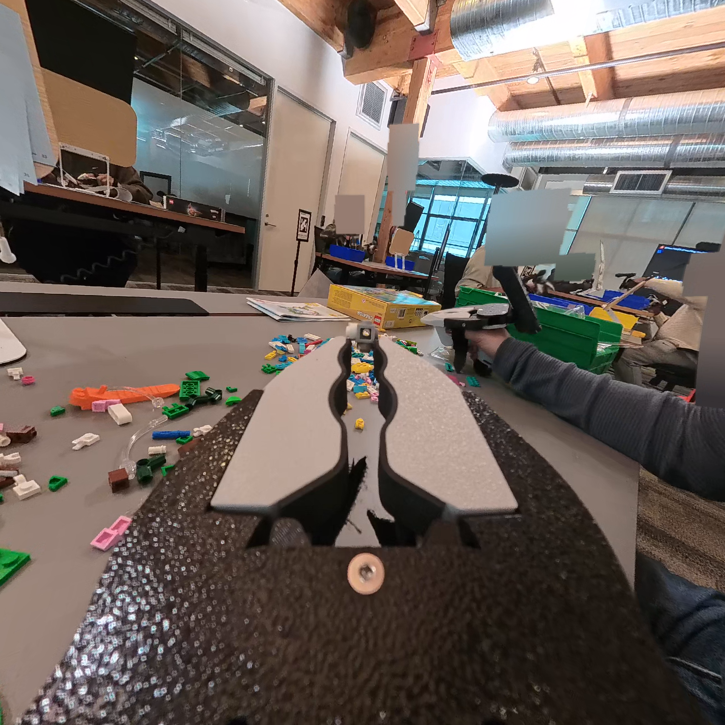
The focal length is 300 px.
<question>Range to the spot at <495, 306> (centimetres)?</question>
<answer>51.3</answer>
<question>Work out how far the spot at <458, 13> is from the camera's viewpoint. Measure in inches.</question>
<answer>94.3</answer>
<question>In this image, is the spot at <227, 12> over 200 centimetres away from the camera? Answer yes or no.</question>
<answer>Yes.</answer>
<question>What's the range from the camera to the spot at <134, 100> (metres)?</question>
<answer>2.784</answer>
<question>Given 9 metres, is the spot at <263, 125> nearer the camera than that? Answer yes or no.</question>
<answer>Yes.</answer>
